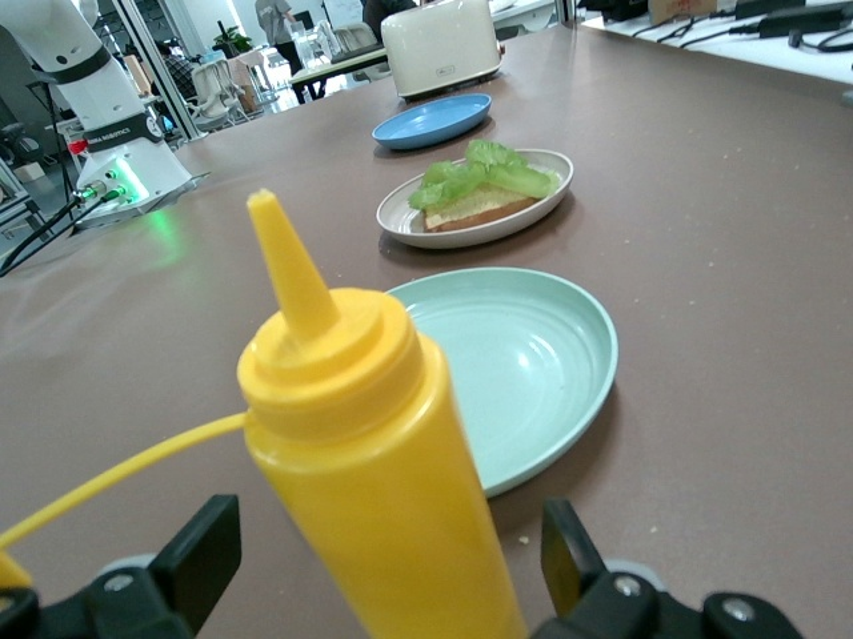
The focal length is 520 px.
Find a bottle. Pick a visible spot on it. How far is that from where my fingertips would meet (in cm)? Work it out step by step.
Where the fingertips would meet: at (395, 509), depth ≈ 16.4 cm
Bottle: at (356, 435), depth ≈ 9.0 cm
Ahead = object depth - fingertip depth = 9.0 - 16.4 = -7.4 cm
Right of the fingertips ≈ -0.2 cm
Down from the fingertips ≈ -4.0 cm
Total distance = sqrt(ahead^2 + right^2 + down^2) = sqrt((-7.4)^2 + (-0.2)^2 + (-4.0)^2) = 8.4 cm
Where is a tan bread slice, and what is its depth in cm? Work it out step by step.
Pixel: (489, 203)
Edges: (424, 224), (516, 193)
Size in the image = sqrt((516 - 424)^2 + (224 - 193)^2) = 97 px
Real size ≈ 9.0 cm
Distance from the camera = focal length * real size / size in the image = 520 * 9.0 / 97 = 48.2 cm
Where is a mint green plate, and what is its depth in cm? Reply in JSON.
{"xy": [528, 342], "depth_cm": 31.9}
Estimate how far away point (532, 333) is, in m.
0.324
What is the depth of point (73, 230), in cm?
97.2
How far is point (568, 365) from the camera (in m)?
0.289
